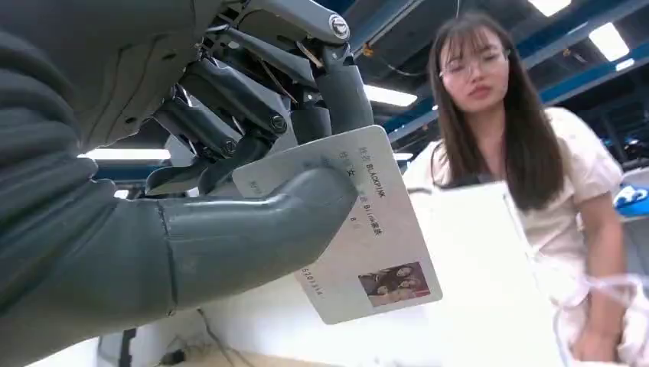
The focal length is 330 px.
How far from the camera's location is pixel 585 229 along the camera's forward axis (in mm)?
712

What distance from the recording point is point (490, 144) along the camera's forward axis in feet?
2.331

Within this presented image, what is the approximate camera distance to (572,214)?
2.362 feet

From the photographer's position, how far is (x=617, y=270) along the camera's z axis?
2.186 feet

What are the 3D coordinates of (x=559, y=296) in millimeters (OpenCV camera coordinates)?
(491, 231, 684)

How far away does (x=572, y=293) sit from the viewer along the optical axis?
67.9cm

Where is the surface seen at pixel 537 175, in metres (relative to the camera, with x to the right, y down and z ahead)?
(0.443, -0.021, 0.681)

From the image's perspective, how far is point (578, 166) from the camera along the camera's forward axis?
0.675 meters

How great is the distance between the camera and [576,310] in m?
0.665

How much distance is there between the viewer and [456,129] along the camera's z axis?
0.729 m

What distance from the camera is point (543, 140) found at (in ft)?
2.199

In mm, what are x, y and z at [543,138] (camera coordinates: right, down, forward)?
(449, -95, 670)
